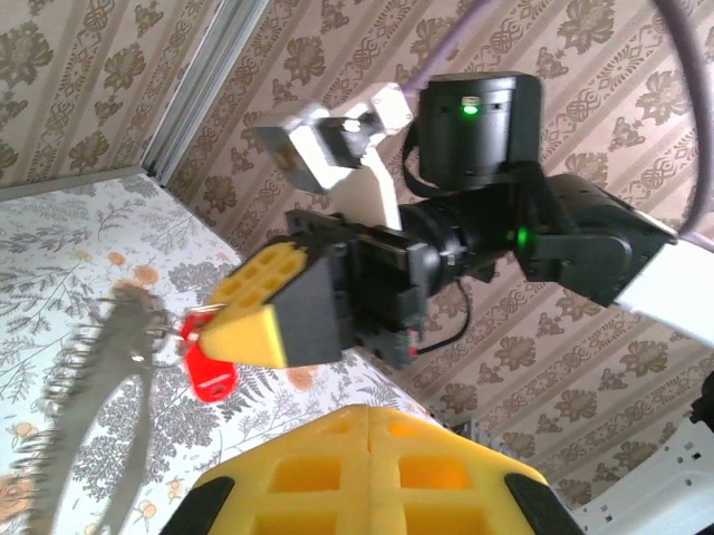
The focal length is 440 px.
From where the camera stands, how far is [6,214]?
18.87 inches

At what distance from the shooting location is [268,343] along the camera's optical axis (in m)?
0.198

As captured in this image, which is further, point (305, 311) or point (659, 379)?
point (659, 379)

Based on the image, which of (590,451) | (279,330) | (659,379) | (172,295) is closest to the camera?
(279,330)

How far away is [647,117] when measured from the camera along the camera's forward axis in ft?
1.882

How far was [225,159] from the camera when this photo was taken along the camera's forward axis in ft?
2.429

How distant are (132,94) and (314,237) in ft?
1.743

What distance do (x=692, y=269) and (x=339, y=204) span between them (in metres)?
0.218

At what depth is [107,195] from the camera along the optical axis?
0.607 metres

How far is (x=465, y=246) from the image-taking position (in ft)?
0.853

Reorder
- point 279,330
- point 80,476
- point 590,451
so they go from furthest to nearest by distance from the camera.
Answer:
1. point 590,451
2. point 80,476
3. point 279,330

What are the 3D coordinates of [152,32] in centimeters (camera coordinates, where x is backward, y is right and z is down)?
(-55.3, -26.8, -30.3)

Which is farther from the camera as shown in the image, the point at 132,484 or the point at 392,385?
the point at 392,385

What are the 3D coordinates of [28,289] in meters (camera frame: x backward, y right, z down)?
(-0.433, -0.335, 0.021)

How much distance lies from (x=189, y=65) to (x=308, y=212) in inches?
21.39

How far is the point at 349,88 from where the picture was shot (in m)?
0.652

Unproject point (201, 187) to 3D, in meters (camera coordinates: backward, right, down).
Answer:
(-0.770, -0.283, -0.143)

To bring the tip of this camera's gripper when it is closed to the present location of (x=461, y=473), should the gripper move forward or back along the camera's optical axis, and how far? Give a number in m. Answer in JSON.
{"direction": "back", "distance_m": 0.025}

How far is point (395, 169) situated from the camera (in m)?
0.676

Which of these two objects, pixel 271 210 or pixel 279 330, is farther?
pixel 271 210

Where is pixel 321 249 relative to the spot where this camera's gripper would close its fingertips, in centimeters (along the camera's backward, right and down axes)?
(-11.7, -2.1, -4.4)

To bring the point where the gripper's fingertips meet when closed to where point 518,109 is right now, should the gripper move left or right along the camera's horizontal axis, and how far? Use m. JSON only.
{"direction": "right", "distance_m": 0.086}

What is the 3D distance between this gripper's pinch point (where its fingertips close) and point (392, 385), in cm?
65.1

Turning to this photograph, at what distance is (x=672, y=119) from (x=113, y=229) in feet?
2.466

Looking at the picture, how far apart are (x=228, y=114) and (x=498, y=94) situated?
0.583 m

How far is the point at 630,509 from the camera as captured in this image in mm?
393

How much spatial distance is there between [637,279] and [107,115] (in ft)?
2.135
